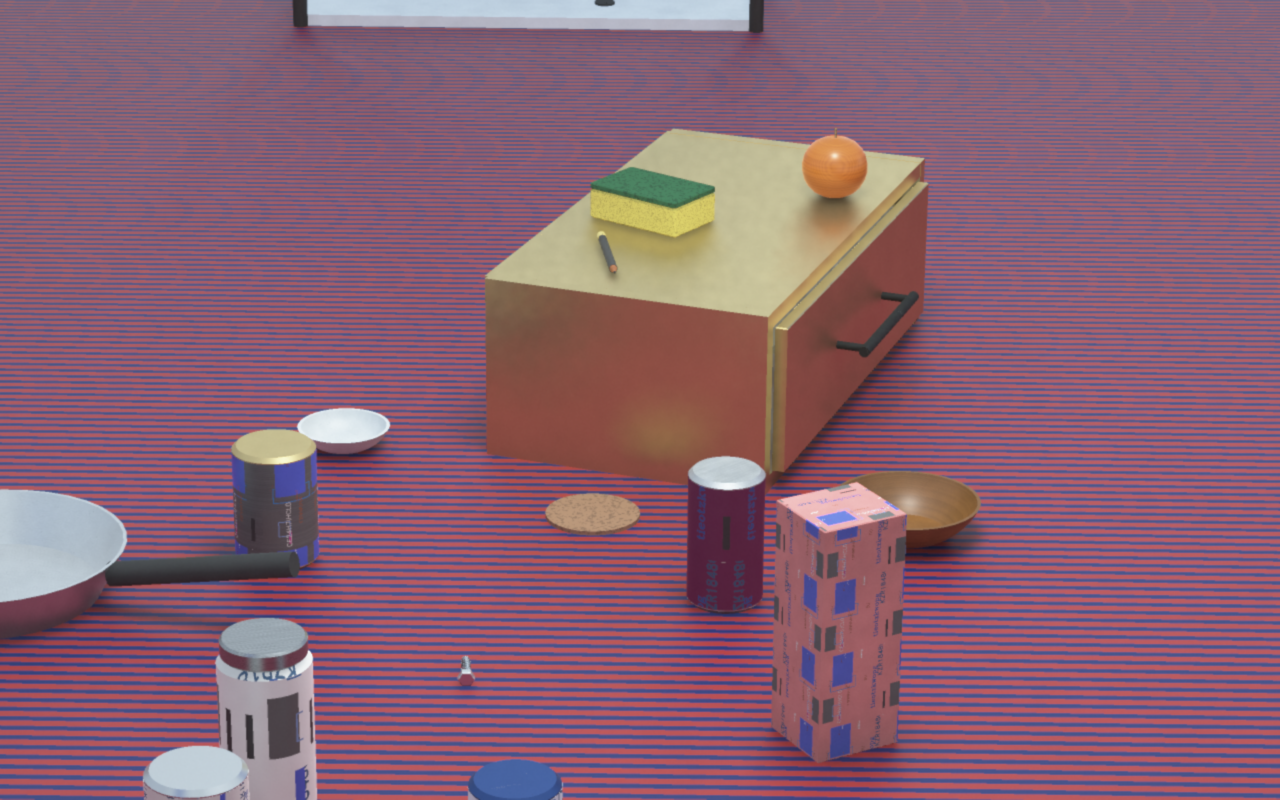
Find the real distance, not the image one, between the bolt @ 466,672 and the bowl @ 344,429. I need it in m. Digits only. 0.56
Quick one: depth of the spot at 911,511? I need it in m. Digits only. 3.05
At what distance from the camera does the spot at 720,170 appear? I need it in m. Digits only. 3.43
